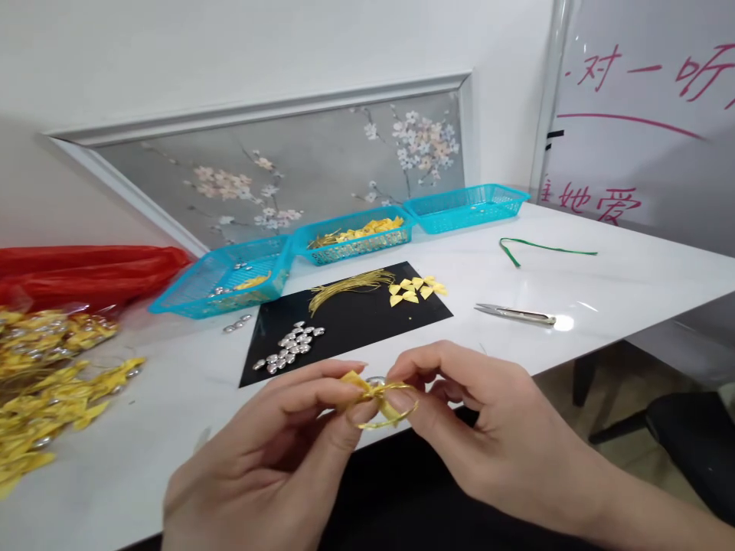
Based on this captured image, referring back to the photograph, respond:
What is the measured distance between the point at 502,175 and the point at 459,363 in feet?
2.626

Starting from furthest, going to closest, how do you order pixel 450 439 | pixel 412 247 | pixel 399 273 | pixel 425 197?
pixel 425 197 → pixel 412 247 → pixel 399 273 → pixel 450 439

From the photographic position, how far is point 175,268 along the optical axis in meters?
0.600

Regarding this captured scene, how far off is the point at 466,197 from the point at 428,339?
0.583 meters

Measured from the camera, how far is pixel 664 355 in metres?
0.492

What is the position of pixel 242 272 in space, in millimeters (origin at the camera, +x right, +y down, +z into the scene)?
(-285, -9, 655)

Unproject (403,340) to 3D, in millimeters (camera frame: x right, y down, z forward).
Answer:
(48, 113, 316)

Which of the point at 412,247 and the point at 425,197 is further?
the point at 425,197

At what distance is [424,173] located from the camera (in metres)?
0.632

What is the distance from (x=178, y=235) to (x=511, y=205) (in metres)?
0.771

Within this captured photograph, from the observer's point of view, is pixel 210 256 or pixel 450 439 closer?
pixel 450 439

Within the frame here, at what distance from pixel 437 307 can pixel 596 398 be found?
845 millimetres

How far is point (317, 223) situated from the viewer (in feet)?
2.231

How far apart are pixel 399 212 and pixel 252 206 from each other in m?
0.343

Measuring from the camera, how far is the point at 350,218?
68.5 cm

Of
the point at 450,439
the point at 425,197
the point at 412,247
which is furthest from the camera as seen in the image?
the point at 425,197

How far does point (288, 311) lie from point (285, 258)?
0.536ft

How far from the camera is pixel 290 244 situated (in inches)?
22.88

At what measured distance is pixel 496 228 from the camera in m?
0.513

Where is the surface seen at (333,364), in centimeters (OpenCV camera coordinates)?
(-1.9, 7.0, 15.3)

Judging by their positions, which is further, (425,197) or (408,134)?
(425,197)

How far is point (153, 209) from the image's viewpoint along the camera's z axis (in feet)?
1.996

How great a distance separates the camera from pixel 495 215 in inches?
21.32
